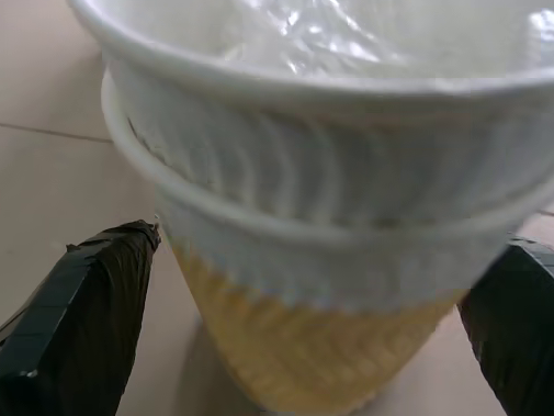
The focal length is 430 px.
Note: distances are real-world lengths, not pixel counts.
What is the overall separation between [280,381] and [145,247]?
0.123 ft

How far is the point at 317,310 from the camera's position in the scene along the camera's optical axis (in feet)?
0.220

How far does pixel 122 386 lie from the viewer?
75 millimetres

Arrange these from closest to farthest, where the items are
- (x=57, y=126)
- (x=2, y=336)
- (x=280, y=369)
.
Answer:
1. (x=2, y=336)
2. (x=280, y=369)
3. (x=57, y=126)

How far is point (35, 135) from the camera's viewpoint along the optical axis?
18.7cm

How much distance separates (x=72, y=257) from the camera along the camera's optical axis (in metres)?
0.071

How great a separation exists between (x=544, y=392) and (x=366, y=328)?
0.028 metres

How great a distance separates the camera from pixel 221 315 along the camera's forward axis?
7.6 centimetres

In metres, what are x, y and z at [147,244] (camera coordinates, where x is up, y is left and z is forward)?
(-0.008, 0.027, 0.089)

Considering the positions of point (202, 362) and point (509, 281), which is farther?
point (202, 362)

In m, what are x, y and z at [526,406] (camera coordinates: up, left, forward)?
(-0.033, -0.041, 0.073)

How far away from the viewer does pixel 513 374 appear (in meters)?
0.076

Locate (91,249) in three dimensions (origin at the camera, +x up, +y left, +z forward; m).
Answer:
(-0.007, 0.033, 0.074)

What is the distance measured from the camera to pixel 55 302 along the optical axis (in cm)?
6.1

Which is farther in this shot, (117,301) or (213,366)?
(213,366)

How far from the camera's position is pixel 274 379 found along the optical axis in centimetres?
8.4

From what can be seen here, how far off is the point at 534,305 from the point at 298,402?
0.167ft

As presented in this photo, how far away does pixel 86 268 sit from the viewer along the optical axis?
2.66 inches

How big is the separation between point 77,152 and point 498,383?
0.168m

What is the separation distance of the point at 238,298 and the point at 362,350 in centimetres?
2.6

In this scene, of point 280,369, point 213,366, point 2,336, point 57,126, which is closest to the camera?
point 2,336

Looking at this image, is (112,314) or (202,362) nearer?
(112,314)

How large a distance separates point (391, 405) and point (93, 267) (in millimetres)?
78
